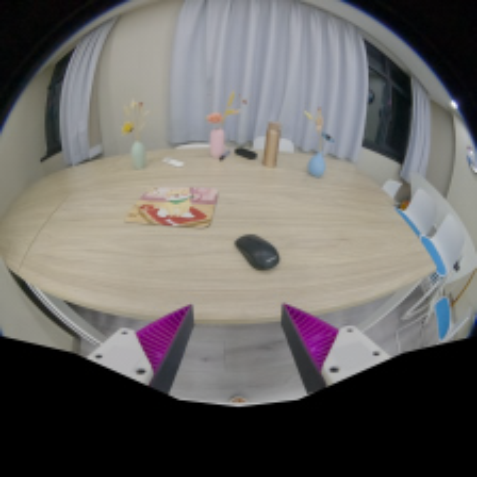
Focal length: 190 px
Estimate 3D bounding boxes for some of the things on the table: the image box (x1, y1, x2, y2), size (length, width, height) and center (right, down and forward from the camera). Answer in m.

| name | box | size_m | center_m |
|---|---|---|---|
| black computer mouse | [234, 234, 279, 270] | [0.095, 0.054, 0.032] | [0.038, 0.030, 0.389] |

